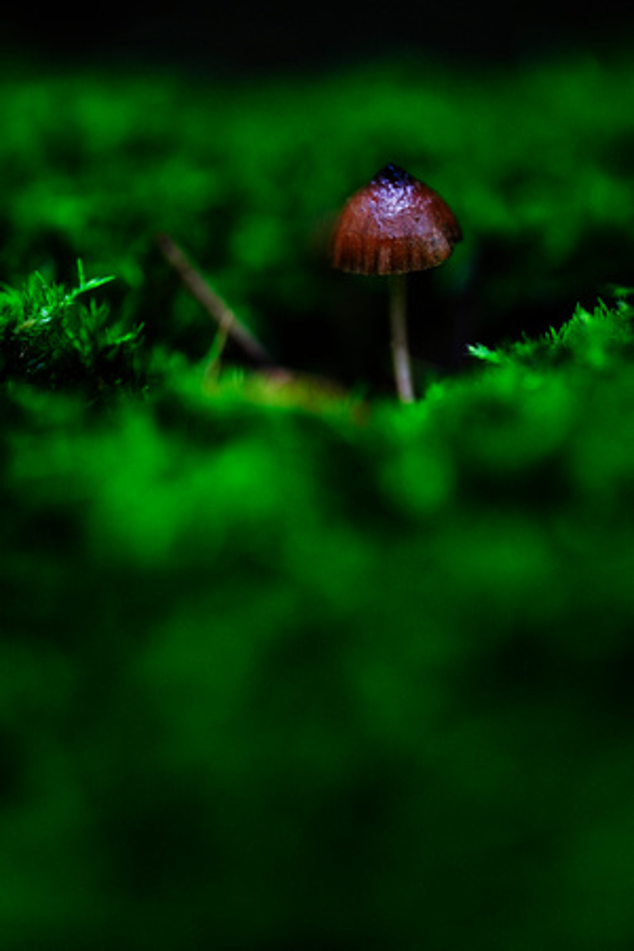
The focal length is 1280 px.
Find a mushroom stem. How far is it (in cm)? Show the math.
Location: (400, 339)
Opposite edges: (396, 275), (404, 402)
Span in the image = √((404 - 396)² + (402 - 275)²) = 127 px
Actual span ≈ 1.8 cm
Depth = focal length × actual span / span in the image = 1280 × 1.8 / 127 = 18.1 cm
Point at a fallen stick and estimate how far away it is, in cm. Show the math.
Location: (214, 305)
Opposite edges: (157, 235), (275, 373)
Span in the image = √((275 - 157)² + (373 - 235)²) = 182 px
Actual span ≈ 2.7 cm
Depth = focal length × actual span / span in the image = 1280 × 2.7 / 182 = 19.0 cm
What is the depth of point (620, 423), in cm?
13.0
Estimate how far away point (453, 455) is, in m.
0.130
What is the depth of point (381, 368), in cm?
20.5
